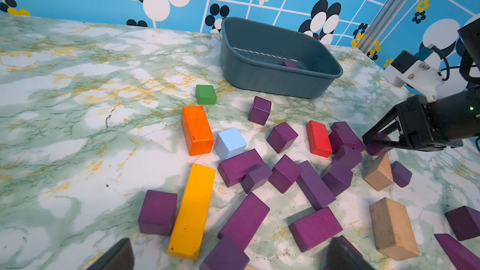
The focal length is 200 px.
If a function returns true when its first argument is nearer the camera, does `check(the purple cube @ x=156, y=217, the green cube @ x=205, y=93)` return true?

yes

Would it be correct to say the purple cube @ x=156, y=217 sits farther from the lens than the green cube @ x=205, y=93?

no

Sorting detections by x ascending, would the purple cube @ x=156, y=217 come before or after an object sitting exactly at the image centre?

before

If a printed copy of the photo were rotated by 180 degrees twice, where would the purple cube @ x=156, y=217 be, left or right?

left

